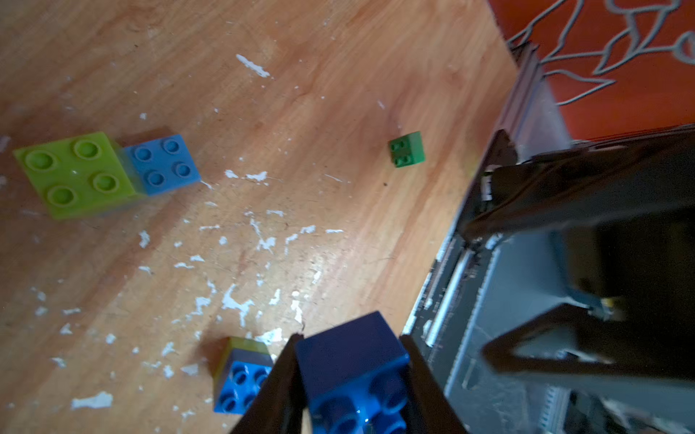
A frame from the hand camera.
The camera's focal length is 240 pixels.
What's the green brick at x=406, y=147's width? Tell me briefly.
About 3.6cm.
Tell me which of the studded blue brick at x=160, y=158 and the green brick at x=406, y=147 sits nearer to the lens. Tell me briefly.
The closer one is the studded blue brick.
